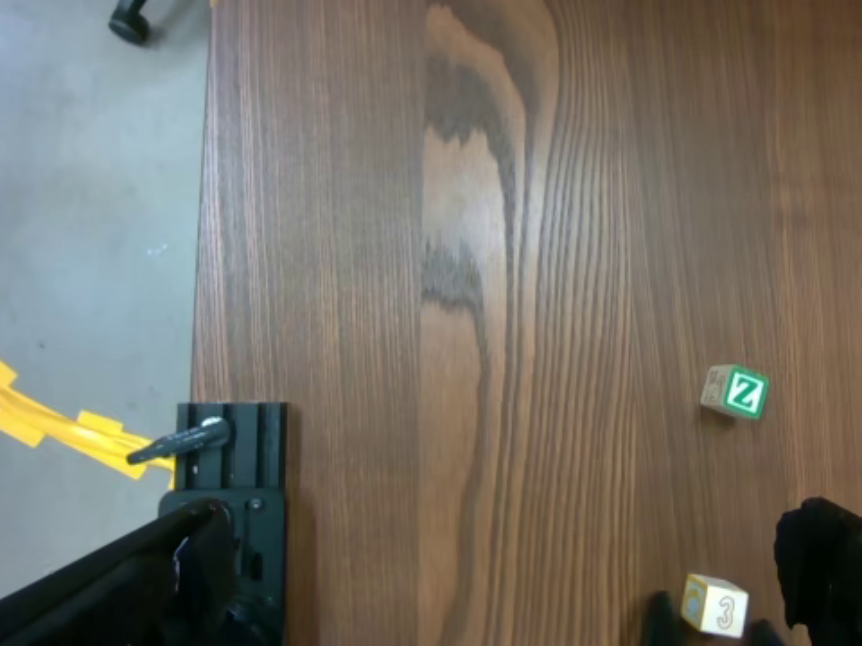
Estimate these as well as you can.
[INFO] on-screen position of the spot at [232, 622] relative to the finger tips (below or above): below
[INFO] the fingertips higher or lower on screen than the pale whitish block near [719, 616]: higher
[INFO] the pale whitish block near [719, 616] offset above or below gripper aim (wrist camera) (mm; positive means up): -243
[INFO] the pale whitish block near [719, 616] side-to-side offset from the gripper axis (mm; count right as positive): +125
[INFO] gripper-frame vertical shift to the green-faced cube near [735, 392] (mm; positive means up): -144
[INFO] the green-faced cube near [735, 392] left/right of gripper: right
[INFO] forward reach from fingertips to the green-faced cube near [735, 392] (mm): 267
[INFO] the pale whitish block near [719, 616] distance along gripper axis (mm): 168
